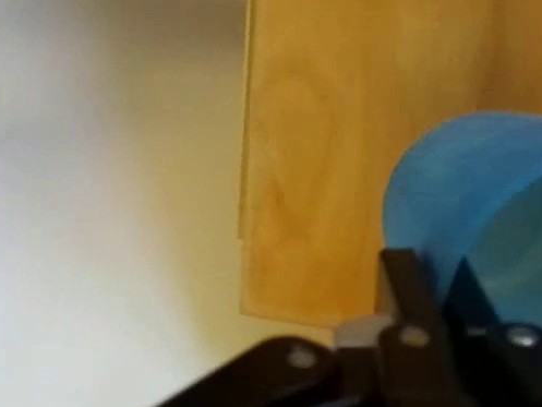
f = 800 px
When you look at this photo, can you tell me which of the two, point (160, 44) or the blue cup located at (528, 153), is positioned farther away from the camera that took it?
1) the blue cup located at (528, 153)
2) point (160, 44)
2

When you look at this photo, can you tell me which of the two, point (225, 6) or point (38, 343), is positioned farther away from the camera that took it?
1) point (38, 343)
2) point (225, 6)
2

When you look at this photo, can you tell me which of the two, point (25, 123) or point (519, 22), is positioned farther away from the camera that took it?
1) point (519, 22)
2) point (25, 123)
2

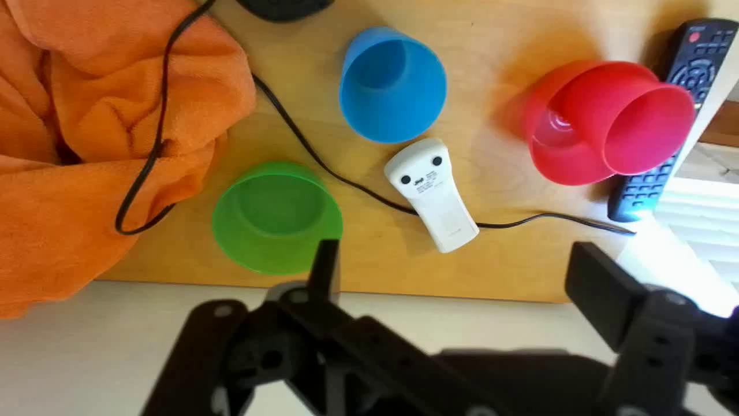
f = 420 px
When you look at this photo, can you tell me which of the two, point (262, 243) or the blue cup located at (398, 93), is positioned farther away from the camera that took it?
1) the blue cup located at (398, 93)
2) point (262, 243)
2

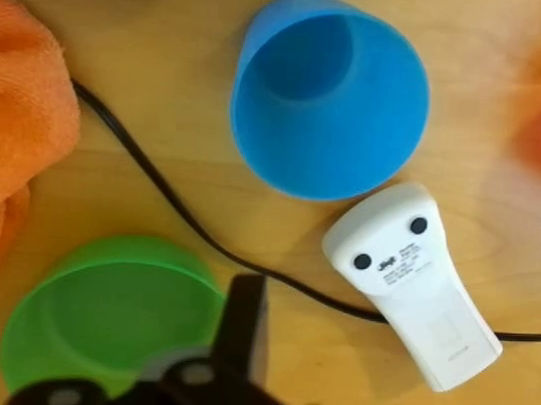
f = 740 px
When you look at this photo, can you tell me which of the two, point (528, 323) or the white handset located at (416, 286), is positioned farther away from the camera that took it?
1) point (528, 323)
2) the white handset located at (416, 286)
1

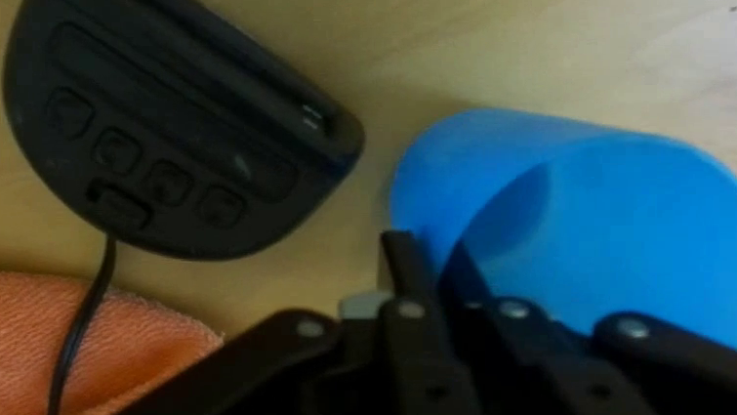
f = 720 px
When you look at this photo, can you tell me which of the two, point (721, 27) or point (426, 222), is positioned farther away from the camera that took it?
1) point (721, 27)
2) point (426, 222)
1

